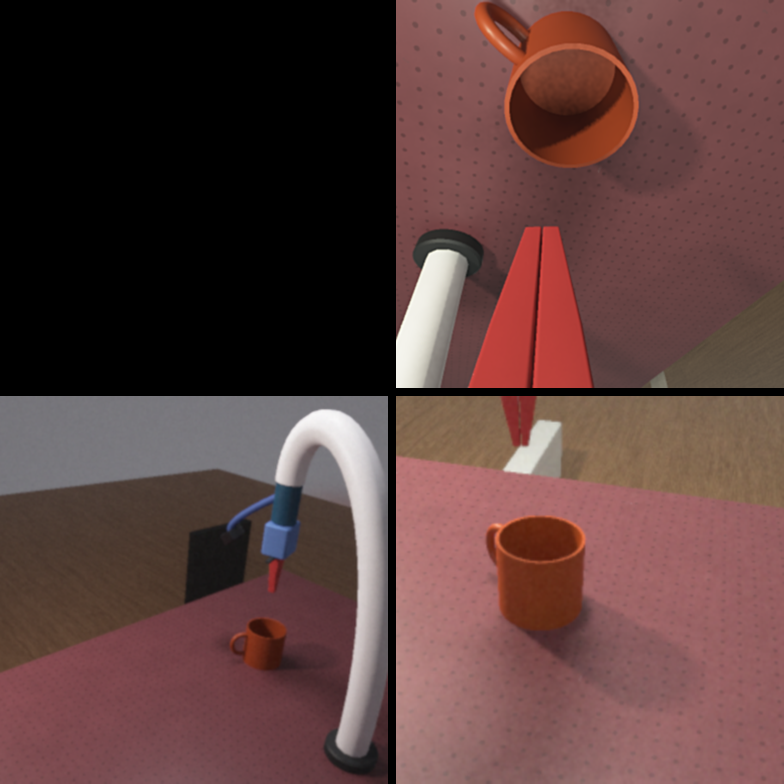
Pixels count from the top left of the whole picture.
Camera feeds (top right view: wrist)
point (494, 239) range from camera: 0.403 meters
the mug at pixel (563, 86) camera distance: 0.268 meters
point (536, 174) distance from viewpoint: 0.336 meters
